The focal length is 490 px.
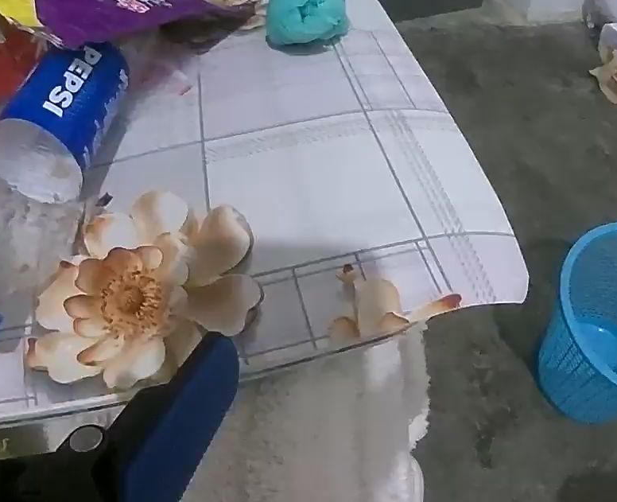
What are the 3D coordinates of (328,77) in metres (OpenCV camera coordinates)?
(0.011, -0.114, 0.311)

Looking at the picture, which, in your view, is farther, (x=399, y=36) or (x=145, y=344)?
(x=399, y=36)

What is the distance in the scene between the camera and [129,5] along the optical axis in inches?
9.45

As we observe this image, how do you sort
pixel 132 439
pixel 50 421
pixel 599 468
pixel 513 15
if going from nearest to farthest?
1. pixel 132 439
2. pixel 50 421
3. pixel 599 468
4. pixel 513 15

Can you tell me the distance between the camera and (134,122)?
0.967 feet

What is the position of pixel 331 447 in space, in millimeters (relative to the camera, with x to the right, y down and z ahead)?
(7, 87, 207)

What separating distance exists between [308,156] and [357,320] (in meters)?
0.10

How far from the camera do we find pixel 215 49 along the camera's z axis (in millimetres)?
338

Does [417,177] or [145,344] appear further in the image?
[417,177]

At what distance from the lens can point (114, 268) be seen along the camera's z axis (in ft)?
0.74

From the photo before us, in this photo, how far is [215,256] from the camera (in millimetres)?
228

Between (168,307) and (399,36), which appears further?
(399,36)

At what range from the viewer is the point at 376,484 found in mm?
207

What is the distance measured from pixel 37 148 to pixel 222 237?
10.7 cm

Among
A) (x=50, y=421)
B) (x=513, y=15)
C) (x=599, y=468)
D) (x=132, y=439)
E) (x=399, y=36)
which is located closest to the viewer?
(x=132, y=439)

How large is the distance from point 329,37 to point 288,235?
0.18m

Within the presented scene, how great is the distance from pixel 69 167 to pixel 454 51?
116.7 centimetres

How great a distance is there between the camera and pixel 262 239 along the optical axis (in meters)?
0.23

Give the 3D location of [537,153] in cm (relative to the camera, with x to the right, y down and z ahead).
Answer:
(47.3, -20.1, 92.9)

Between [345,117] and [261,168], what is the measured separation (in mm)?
64

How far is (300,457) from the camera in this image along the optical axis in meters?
0.20

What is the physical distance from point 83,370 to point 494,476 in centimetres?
58.4

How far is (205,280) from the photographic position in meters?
0.22
